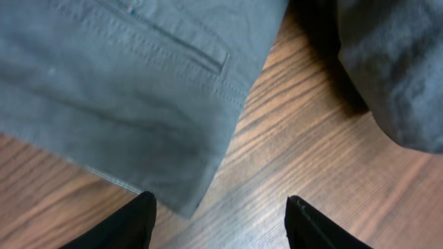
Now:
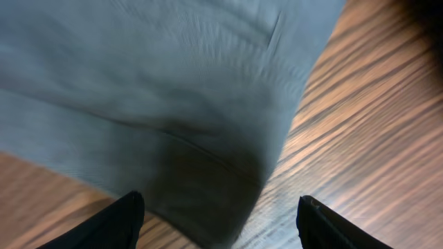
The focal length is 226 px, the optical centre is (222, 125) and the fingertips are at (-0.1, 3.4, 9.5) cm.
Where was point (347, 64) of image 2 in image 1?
[275, 86]
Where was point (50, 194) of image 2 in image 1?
[53, 178]
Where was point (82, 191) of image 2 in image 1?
[80, 176]
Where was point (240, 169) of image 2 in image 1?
[201, 158]
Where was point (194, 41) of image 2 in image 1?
[171, 69]
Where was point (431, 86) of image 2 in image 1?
[330, 102]
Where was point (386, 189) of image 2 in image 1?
[302, 173]
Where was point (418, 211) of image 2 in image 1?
[321, 187]
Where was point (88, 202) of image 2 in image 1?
[84, 184]
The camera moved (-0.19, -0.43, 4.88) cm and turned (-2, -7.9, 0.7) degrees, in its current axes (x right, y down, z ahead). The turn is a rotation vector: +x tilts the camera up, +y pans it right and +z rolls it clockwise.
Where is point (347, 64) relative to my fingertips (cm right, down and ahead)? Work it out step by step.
Same point in image 1: (275, 86)
Lens distortion: small
Without the rotation = (275, 86) rotated by (2, 7.9, -0.7) degrees = (309, 75)
Shift in x = 309 - 347 = -38 px
Pixels from centre = 309 - 222 = 87 px
Depth = (focal length * move right - pixels from centre * move ahead) / shift = (226 * (-0.19) - 87 * 4.88) / (-38) = (-42.94 - 424.56) / (-38) = -467.5 / (-38) = 12.3 cm
Right of the camera = (x - centre x) * depth / focal length = (347 - 222) * 12.3 / 226 = 6.8 cm
Down from the camera = (y - centre y) * depth / focal length = (64 - 125) * 12.3 / 226 = -3.3 cm
Offset = (right, down, depth) - fingertips = (6.8, -3.3, 12.3) - (-0.1, 3.4, 9.5) = (6.9, -6.7, 2.8) cm
Between the fingers? no
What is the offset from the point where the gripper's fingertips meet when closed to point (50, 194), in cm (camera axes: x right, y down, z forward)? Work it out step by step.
Same point in image 1: (53, 178)
Lens distortion: small
Without the rotation = (53, 178) rotated by (2, 7.9, -0.7) degrees = (99, 167)
Shift in x = 99 - 50 = 49 px
Pixels from centre = 99 - 222 = -123 px
Depth = (focal length * move right - pixels from centre * move ahead) / shift = (226 * (-0.19) - (-123) * 4.88) / 49 = (-42.94 - (-600.24)) / 49 = 557.3 / 49 = 11.4 cm
Right of the camera ~ -8.8 cm
Down from the camera ~ 3.6 cm
Offset = (right, down, depth) - fingertips = (-8.8, 3.6, 11.4) - (-0.1, 3.4, 9.5) = (-8.7, 0.2, 1.9) cm
Between the fingers? no
